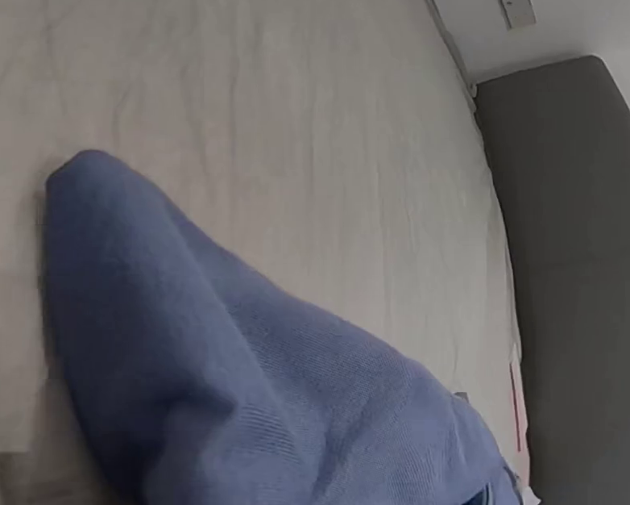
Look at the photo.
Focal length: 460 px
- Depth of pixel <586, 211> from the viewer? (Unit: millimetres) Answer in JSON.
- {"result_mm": 1165}
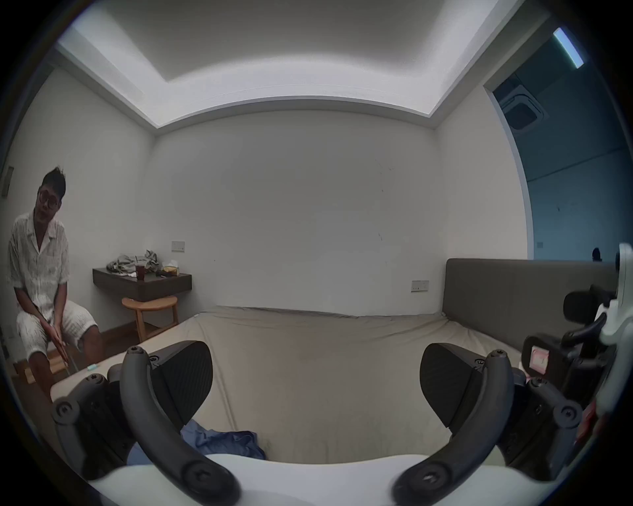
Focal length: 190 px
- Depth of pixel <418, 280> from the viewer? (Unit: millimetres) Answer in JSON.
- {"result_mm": 1454}
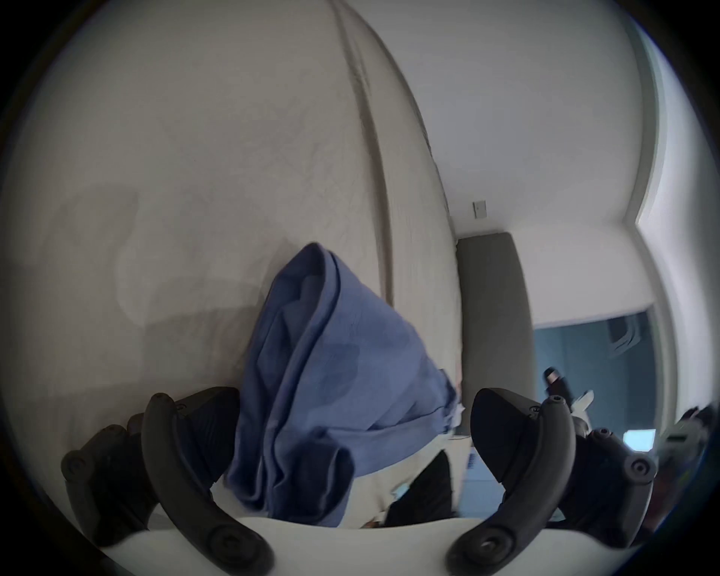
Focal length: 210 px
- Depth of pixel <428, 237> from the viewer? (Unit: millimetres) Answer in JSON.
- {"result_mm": 515}
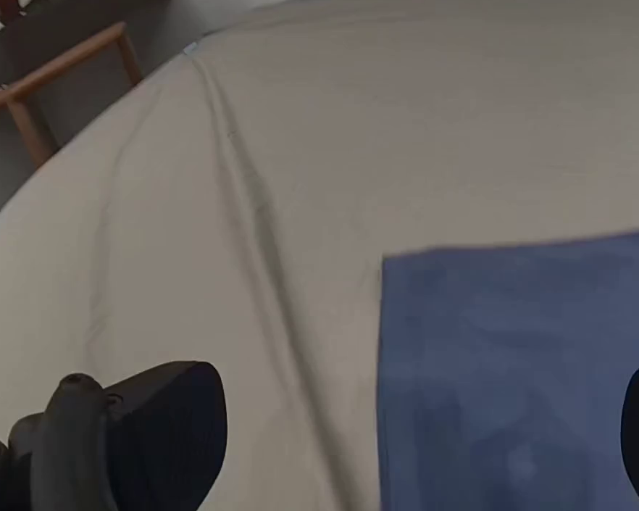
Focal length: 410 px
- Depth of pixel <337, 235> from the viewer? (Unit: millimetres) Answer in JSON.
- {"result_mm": 308}
